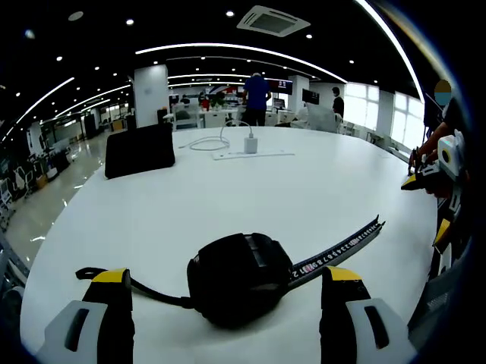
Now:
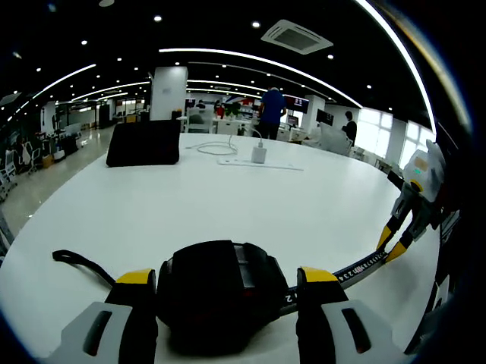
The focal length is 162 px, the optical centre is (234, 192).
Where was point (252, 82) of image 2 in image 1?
[233, 70]
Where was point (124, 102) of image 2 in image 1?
[107, 109]
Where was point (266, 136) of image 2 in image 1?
[255, 123]
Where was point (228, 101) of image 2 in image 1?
[212, 92]
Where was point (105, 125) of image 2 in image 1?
[92, 135]
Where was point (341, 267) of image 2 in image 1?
[338, 241]
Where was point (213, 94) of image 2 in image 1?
[196, 87]
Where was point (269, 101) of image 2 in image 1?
[253, 87]
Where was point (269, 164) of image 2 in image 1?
[262, 152]
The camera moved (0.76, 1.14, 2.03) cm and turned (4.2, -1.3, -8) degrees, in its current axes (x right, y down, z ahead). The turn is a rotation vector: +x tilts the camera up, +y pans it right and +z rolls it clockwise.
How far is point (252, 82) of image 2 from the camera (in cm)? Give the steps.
Match in image 1: (233, 70)
Lens distortion: too large to triangulate
Depth by eye ≈ 510.7 cm
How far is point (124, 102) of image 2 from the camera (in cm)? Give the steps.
Match in image 1: (107, 109)
Lens distortion: too large to triangulate
Depth by eye ≈ 434.2 cm
